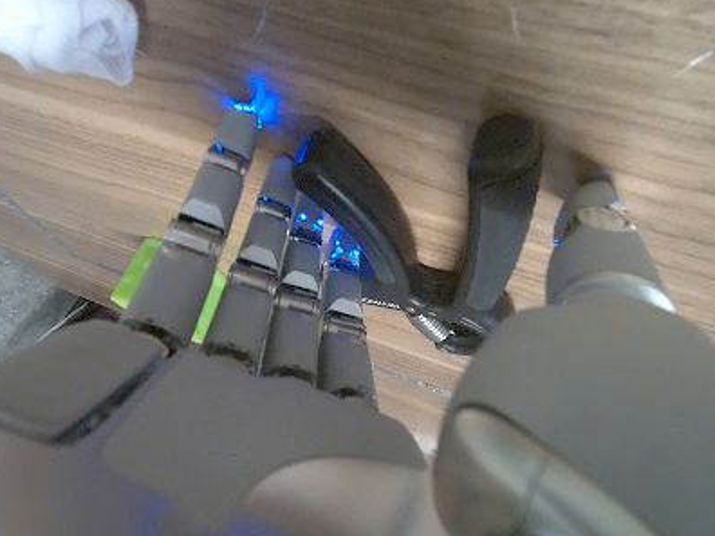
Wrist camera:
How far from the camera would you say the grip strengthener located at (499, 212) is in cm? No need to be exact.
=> 12 cm.
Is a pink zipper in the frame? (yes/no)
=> No.
